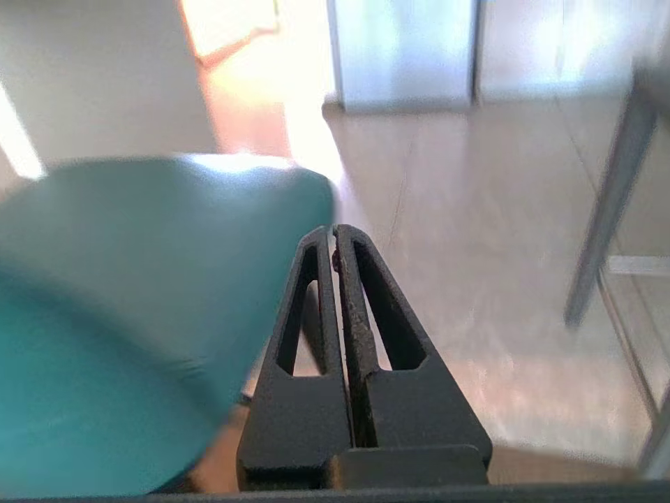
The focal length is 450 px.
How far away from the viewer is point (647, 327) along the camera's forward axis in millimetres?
1027

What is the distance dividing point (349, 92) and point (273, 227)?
6.665 feet

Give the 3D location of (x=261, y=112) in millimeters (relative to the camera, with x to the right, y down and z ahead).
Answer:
(-394, -740, 2362)

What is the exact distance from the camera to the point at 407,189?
5.209ft

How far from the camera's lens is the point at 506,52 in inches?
82.50

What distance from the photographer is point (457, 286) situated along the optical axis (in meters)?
1.182

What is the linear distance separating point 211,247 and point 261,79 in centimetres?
275.8

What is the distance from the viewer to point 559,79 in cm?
212.9

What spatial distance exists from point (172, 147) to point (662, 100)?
96.2cm

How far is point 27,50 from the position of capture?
2.240 feet

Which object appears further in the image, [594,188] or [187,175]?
[594,188]

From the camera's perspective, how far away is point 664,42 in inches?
76.38

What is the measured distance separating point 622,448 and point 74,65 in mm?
1193

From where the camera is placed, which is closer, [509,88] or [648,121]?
[648,121]

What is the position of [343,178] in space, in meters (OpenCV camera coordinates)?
(0.029, -0.275, 1.704)

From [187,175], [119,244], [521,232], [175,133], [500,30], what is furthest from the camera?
[500,30]

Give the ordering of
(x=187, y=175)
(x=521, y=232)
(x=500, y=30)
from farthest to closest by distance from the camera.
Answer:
(x=500, y=30) → (x=521, y=232) → (x=187, y=175)

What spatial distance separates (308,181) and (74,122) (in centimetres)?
58.9

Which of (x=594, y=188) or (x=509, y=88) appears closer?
(x=594, y=188)

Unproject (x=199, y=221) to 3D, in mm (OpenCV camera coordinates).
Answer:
(-115, -25, 375)

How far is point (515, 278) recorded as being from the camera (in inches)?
46.94

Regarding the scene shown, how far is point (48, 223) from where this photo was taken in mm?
384

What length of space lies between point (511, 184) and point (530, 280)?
488mm
